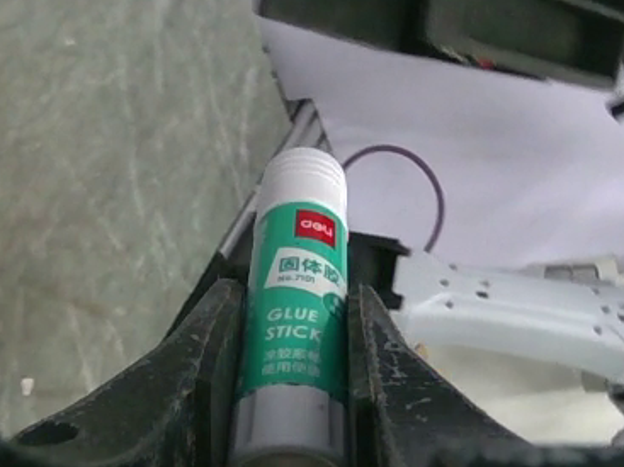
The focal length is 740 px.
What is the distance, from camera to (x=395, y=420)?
81 mm

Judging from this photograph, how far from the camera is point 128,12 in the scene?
0.538m

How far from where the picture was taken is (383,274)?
0.555m

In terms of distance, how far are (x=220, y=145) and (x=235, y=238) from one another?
8.3 cm

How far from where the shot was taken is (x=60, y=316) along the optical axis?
453 mm

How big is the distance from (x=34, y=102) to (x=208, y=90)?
8.09 inches

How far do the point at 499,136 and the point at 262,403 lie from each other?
74.0 centimetres

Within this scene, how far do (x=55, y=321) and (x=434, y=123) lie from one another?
19.20 inches

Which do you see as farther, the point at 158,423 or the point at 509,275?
the point at 509,275

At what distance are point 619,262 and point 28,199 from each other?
2.195ft

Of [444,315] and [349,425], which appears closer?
[349,425]

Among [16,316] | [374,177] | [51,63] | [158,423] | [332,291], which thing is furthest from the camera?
[374,177]

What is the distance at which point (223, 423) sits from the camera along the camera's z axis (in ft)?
0.264

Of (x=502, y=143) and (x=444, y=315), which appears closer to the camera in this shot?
(x=444, y=315)

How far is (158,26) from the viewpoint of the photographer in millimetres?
570

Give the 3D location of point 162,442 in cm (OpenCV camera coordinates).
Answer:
(-1.5, 2.0, 7.3)

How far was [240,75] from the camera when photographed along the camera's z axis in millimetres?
688

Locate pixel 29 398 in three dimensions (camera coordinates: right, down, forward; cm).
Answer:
(-16.2, 9.4, 42.7)

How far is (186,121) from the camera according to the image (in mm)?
598

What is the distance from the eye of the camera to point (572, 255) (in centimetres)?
85.6

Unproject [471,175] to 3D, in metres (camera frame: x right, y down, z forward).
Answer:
(0.182, -0.066, 0.827)

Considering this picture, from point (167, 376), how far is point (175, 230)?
0.485 metres

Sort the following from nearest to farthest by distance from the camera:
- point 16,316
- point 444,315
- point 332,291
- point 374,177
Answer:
point 332,291 < point 16,316 < point 444,315 < point 374,177
